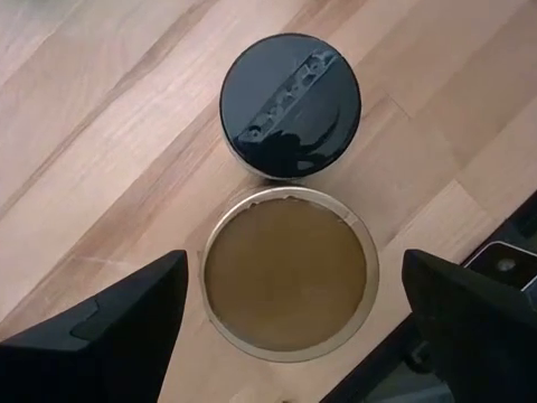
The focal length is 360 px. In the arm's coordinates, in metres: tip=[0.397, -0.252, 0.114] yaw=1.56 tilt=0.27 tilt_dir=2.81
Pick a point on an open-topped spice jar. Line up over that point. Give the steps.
Open-topped spice jar: at (289, 272)
Going straight down, the gripper lands at: (286, 259)
Error right in the image ≈ 0.001 m
Error up in the image ≈ -0.004 m
Image right, in the arm's axes = (cos(yaw), sin(yaw)) = (cos(1.56), sin(1.56)) = (0.011, 1.000)
Image up, in the arm's axes = (-sin(yaw), cos(yaw)) = (-1.000, 0.011)
Move = error right · image right + error up · image up = 0.001 · (0.011, 1.000) + (-0.004) · (-1.000, 0.011) = (0.004, 0.001) m
New position = tip + move = (0.397, -0.252) + (0.004, 0.001) = (0.401, -0.251) m
Length of the move = √(0.004² + 0.001²) = 0.004 m
Already lined up (within 0.02 m)? 0.004 < 0.02, so yes
